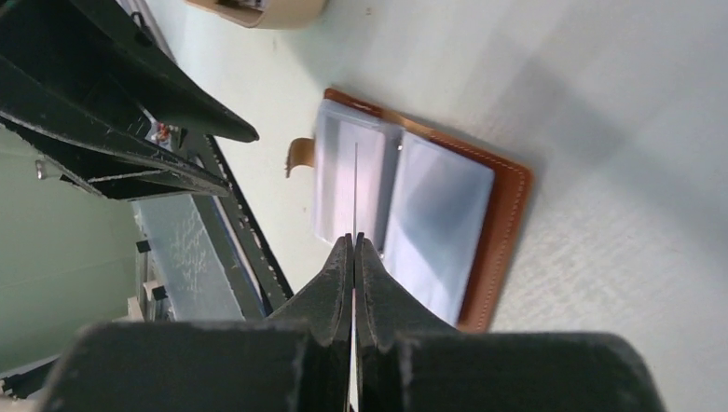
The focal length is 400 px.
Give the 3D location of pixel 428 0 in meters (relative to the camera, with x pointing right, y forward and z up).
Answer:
(0.032, 0.196, 0.101)

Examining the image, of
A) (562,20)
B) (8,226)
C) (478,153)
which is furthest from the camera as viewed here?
(8,226)

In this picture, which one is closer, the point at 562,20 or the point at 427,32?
the point at 562,20

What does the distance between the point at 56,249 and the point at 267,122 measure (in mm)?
1604

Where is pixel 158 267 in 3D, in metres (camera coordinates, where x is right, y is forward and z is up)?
(-0.438, 0.850, -0.132)

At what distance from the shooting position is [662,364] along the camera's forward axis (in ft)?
0.489

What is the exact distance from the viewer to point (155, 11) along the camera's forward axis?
550 millimetres

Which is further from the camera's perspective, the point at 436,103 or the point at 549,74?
the point at 436,103

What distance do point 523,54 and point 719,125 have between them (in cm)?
7.1

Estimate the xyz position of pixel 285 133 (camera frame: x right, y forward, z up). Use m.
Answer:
(-0.065, 0.331, 0.060)

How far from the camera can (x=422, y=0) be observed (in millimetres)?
199

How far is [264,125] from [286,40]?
3.24 inches

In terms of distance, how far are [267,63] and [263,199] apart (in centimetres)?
12.8

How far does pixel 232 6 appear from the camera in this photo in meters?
0.319

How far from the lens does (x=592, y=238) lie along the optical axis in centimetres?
15.9

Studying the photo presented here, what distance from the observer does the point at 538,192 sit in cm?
17.3

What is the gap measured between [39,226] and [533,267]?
5.761ft

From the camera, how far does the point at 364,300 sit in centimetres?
8.9

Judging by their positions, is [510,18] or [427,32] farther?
[427,32]

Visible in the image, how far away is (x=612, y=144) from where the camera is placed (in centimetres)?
14.7

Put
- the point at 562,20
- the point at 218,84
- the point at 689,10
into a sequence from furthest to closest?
the point at 218,84, the point at 562,20, the point at 689,10

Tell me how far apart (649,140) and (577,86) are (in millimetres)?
32

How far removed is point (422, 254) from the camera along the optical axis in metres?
0.218
